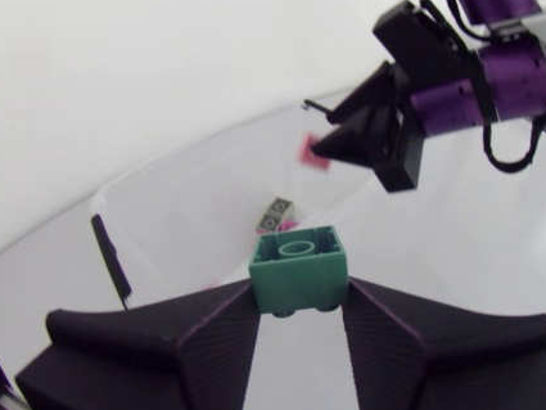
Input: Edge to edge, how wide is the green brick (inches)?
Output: 1.3 in
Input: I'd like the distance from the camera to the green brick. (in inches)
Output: 3.7 in
